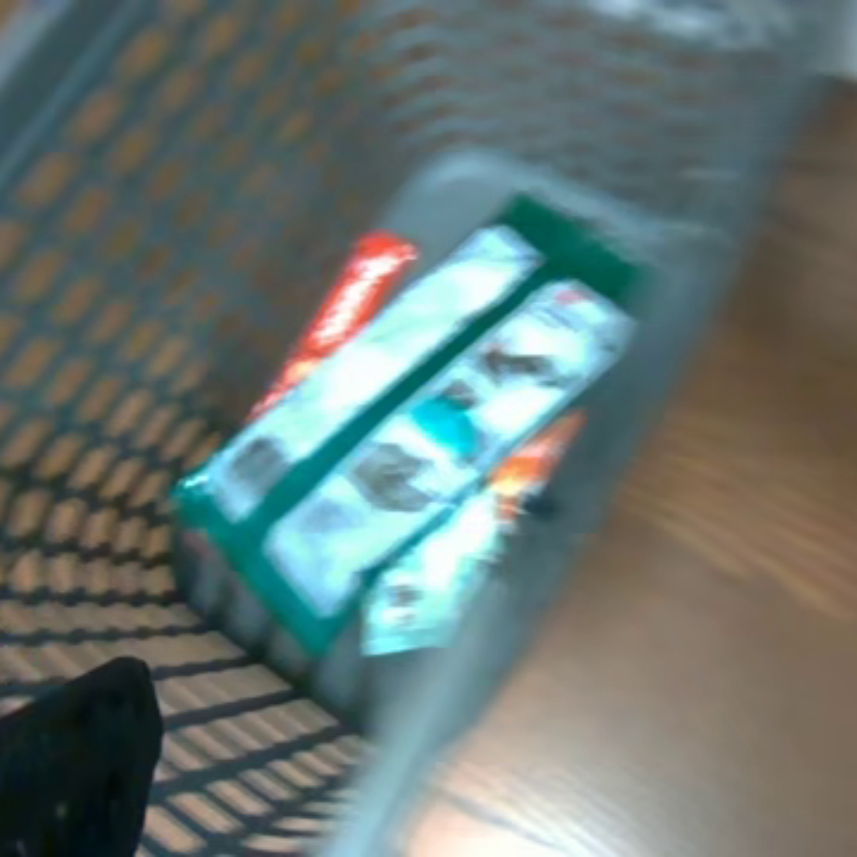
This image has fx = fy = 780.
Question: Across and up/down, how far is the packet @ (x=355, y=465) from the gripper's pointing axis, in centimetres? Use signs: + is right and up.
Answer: (-9.1, -13.7)

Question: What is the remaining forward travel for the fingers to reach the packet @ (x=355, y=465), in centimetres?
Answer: 31.0

